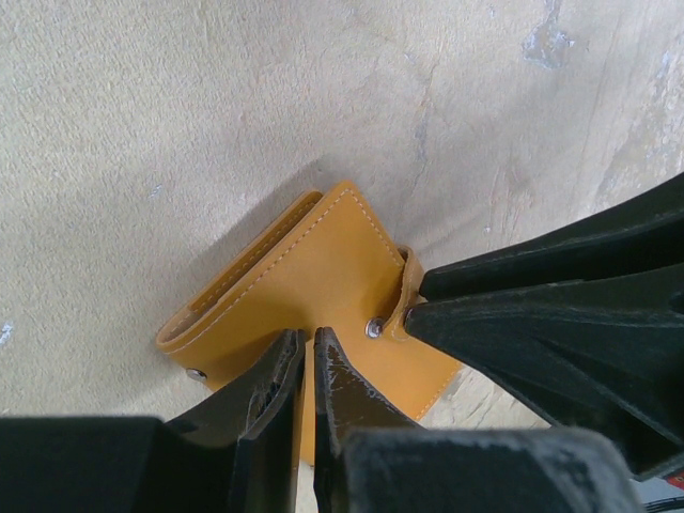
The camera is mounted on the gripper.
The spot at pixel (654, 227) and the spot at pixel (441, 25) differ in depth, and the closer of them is the spot at pixel (654, 227).
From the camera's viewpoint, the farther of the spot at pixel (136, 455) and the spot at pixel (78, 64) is the spot at pixel (78, 64).
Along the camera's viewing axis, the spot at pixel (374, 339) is 171 millimeters out.
